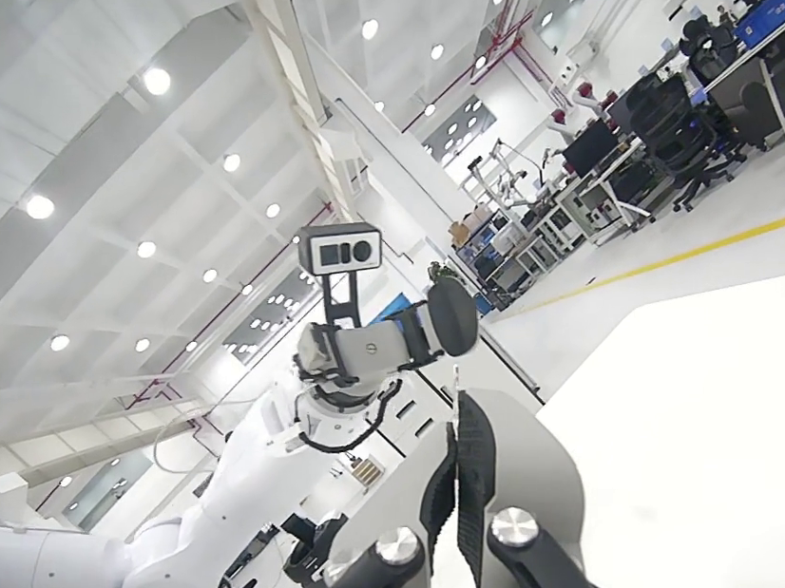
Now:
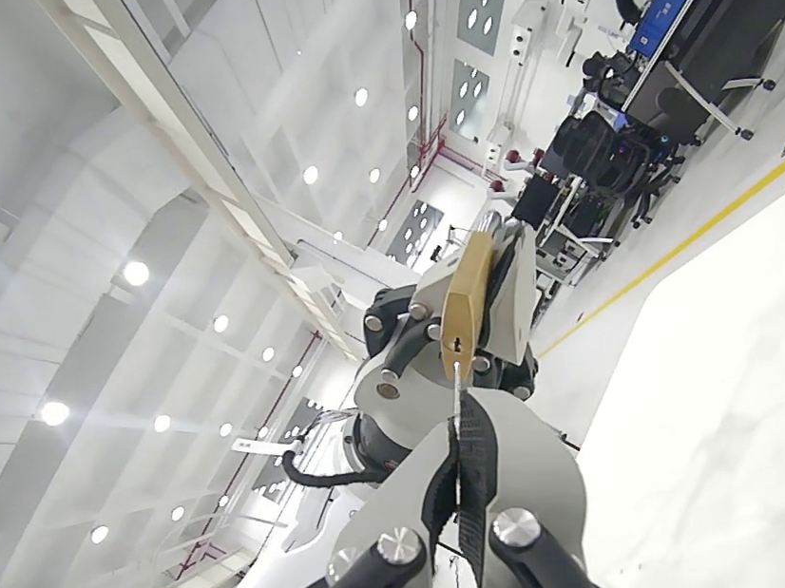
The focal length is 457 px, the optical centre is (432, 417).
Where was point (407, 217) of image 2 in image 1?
[457, 109]
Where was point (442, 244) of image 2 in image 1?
[484, 156]
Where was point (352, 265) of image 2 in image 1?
[384, 144]
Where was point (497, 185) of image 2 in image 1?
[559, 116]
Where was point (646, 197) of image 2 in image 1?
[696, 183]
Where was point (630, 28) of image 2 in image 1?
[743, 6]
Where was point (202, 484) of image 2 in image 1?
[173, 324]
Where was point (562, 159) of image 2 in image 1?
[631, 114]
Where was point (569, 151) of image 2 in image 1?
[641, 108]
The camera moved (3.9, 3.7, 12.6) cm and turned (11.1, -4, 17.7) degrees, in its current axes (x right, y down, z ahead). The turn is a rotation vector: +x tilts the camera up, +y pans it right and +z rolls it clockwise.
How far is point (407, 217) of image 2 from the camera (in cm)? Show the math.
Match in image 1: (457, 109)
Lens distortion: small
With the camera's turn undone = (457, 109) rotated by (-11.1, 4, -17.7) degrees = (412, 225)
Parallax in y = 225 - 217 = 8 px, too small to triangulate
Estimated depth ≈ 618.6 cm
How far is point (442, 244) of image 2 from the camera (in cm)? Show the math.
Match in image 1: (484, 156)
Lens distortion: small
With the camera's turn undone = (484, 156) rotated by (-11.1, 4, -17.7) degrees = (448, 253)
Parallax in y = 253 - 244 = 9 px, too small to triangulate
Estimated depth ≈ 611.9 cm
